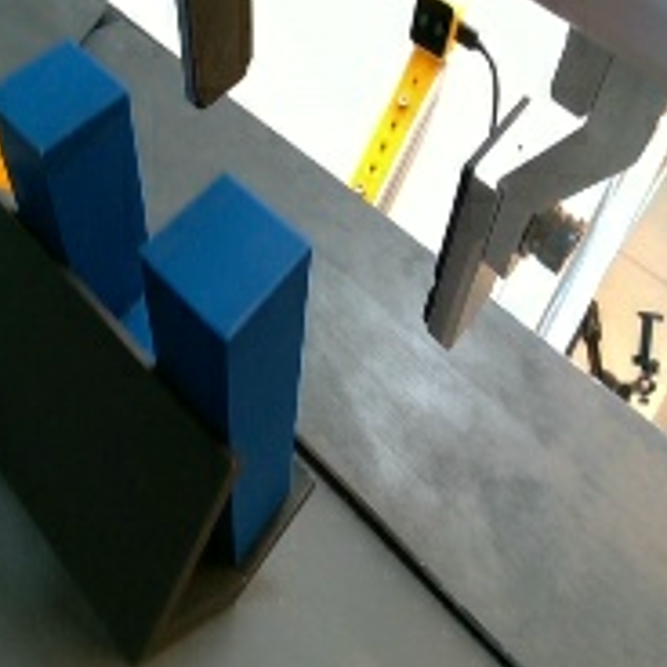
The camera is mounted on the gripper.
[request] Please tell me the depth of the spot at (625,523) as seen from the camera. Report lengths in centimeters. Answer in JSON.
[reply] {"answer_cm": 39.9}
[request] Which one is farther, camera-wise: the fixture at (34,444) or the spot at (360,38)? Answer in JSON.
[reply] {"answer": "spot at (360,38)"}
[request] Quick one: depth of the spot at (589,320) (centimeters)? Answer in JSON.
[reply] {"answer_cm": 74.9}
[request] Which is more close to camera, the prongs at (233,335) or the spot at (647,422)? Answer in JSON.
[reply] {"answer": "prongs at (233,335)"}
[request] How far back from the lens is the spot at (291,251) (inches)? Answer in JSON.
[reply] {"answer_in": 5.4}
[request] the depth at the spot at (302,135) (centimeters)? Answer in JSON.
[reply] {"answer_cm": 67.5}
